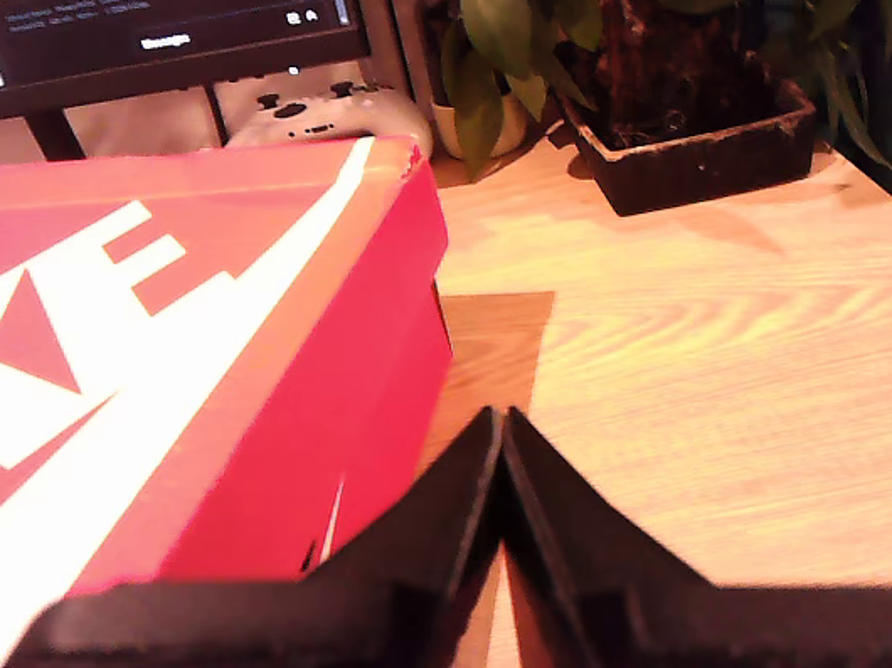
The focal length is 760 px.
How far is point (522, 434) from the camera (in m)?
0.117
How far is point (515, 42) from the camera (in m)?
0.419
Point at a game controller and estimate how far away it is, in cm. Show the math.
Position in the image: (352, 111)
Endpoints: (258, 112), (426, 121)
Span in the image = sqrt((426 - 258)^2 + (121 - 112)^2) = 168 px
Real span: about 13.0 cm
Distance from the camera = focal length * real span / span in the image = 760 * 13.0 / 168 = 58.8 cm
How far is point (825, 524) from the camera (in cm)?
25.2
